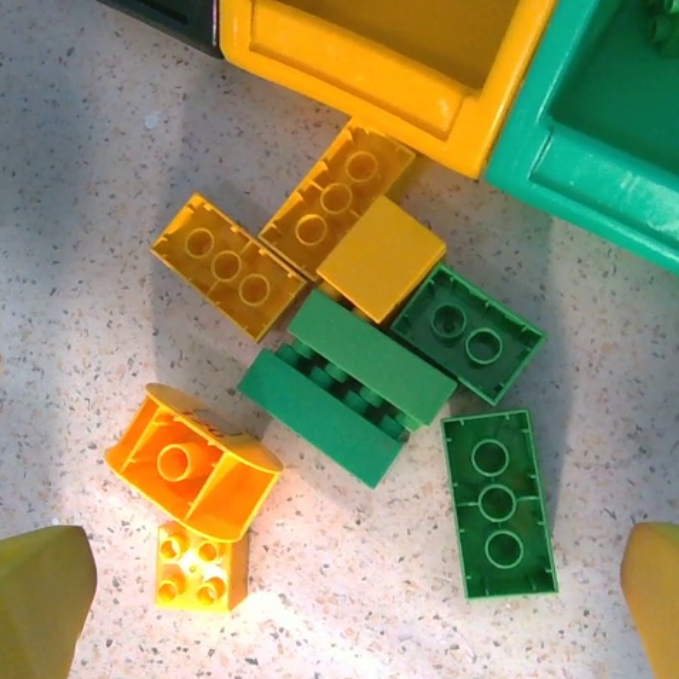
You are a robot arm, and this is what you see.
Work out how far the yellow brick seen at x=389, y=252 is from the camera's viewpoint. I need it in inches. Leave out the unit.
8.1

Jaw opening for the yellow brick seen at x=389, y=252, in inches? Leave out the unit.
1.5

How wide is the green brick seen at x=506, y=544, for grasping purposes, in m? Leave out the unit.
0.031

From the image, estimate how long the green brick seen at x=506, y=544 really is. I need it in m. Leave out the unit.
0.063

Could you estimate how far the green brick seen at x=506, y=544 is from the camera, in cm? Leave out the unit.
19.8

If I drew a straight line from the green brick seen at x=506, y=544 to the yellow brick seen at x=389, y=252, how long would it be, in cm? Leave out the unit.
11.3

